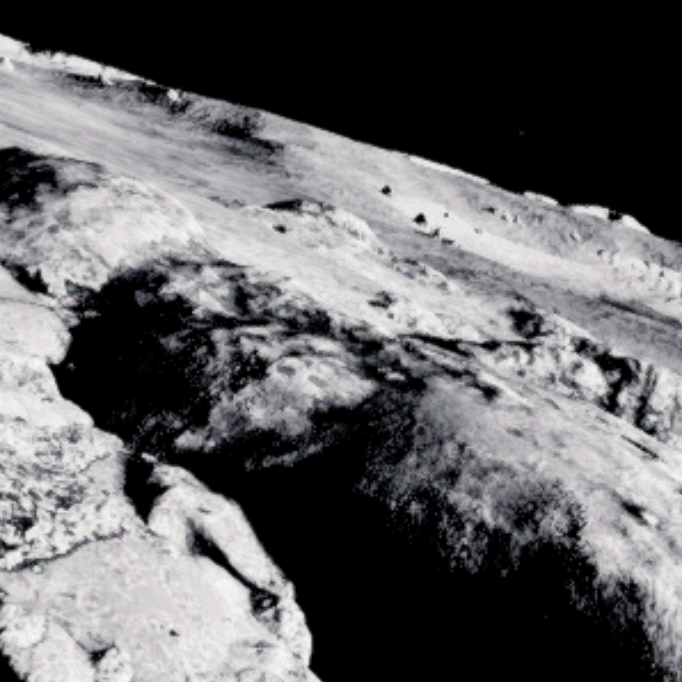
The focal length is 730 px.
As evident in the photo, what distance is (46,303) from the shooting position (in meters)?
10.1

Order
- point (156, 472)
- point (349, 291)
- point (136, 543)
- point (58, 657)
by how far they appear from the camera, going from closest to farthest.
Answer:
point (58, 657) < point (136, 543) < point (156, 472) < point (349, 291)

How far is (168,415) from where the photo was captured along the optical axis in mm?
7712

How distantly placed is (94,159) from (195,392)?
17.3 meters

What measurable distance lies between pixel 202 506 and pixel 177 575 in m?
0.96

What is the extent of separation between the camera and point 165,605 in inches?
207

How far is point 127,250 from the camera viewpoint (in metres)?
11.3

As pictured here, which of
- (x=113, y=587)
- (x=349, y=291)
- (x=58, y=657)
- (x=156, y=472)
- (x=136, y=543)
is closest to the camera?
(x=58, y=657)

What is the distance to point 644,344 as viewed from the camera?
47.2 m

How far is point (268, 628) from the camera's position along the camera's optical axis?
582cm

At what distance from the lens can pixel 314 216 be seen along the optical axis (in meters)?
39.4

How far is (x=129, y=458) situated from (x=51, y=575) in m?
2.02

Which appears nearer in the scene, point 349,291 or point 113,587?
point 113,587

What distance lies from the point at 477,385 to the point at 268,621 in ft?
15.4

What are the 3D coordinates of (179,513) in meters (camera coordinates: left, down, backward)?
(1.36, 1.52, -6.40)

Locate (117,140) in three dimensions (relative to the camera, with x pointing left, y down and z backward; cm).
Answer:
(2155, -1882, -8434)

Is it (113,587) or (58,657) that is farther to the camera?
(113,587)

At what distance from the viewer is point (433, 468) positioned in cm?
709

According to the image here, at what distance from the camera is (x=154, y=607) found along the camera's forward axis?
5.20 metres

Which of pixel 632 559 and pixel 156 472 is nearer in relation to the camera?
pixel 632 559

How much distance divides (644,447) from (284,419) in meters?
6.30

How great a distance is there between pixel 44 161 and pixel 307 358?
6496 mm

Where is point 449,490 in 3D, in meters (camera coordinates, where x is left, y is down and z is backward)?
(-1.04, 1.44, -6.80)
